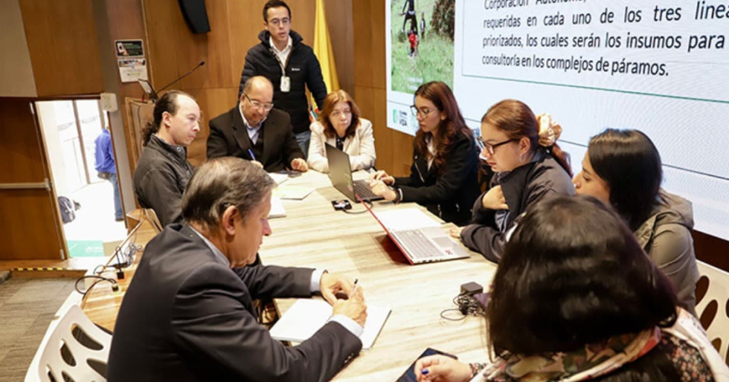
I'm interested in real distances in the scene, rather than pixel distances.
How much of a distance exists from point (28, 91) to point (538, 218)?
4990 millimetres

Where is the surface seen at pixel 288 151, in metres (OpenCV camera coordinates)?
(-0.54, -0.28, 3.63)

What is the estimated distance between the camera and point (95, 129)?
799 cm

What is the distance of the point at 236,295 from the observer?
116 cm

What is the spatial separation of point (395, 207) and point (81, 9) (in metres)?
3.81

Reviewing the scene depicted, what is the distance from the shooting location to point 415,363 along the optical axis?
1.23m

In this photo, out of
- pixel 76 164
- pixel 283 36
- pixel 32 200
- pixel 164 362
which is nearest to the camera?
pixel 164 362

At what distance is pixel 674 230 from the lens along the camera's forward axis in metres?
1.43

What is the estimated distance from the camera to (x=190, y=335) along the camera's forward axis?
107 cm

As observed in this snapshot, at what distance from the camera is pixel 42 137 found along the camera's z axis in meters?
5.01

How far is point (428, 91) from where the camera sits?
2.74 meters

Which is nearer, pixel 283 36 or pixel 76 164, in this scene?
pixel 283 36

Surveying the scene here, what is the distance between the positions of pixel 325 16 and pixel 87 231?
13.2 feet

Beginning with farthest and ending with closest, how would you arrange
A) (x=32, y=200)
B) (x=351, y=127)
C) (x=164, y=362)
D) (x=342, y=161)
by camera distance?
(x=32, y=200), (x=351, y=127), (x=342, y=161), (x=164, y=362)

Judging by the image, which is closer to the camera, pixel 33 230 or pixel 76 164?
pixel 33 230

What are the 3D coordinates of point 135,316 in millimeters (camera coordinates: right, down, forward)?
(-501, 276, 1110)

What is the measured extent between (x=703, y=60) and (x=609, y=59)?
0.48 metres

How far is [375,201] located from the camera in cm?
268

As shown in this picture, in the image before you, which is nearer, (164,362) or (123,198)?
(164,362)

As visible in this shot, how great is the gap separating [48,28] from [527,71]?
4085 mm

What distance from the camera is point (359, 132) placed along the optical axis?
3.50 m

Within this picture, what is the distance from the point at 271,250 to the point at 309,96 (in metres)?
4.23

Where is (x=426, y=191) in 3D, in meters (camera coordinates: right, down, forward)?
(0.33, 0.00, 2.66)
